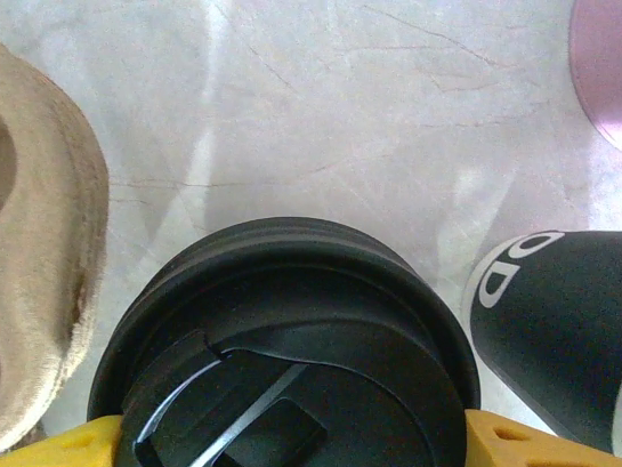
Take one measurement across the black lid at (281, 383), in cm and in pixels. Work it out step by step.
Physical size ≈ 8.2 cm
Opposite edges: (94, 383), (477, 383)
Size in the image = 477 − 94 = 383 px
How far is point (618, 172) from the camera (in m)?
0.187
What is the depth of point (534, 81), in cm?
17.6
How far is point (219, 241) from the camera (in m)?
0.097
